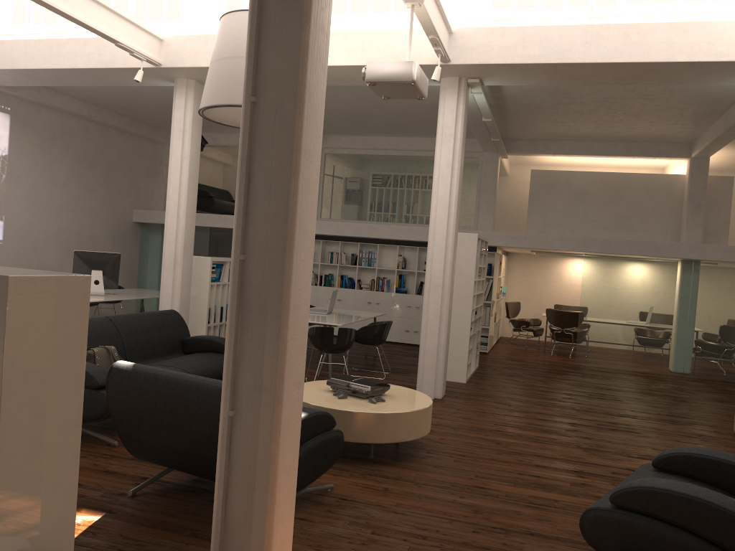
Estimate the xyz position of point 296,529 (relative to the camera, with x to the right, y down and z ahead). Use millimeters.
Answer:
(-541, 1948, 4874)

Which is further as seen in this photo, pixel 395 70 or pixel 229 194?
pixel 229 194

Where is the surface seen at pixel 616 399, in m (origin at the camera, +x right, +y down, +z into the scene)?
(4.33, 2.15, 11.06)

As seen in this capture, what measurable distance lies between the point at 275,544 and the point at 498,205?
1700cm

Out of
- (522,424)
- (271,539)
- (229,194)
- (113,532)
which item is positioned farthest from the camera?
(229,194)

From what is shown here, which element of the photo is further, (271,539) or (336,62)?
(336,62)

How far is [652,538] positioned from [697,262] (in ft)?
38.8

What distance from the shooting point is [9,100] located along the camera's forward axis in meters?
13.6

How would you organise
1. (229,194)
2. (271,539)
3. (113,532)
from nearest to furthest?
1. (271,539)
2. (113,532)
3. (229,194)

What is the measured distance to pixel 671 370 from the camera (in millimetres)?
14393

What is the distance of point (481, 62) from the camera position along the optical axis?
900 cm

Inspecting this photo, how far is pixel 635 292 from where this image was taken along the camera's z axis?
14.6 meters

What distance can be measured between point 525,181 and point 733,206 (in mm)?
5793

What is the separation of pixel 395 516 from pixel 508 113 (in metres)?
9.96

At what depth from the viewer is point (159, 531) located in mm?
4660

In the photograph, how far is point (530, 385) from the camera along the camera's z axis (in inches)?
462

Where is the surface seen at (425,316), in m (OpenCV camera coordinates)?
(0.91, 0.64, 10.00)

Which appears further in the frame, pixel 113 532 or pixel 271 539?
pixel 113 532

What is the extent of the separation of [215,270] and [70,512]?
937cm

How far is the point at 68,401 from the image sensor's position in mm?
3303

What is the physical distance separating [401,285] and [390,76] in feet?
32.0

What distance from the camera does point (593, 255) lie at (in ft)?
48.7

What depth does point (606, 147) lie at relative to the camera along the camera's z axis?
49.9 ft
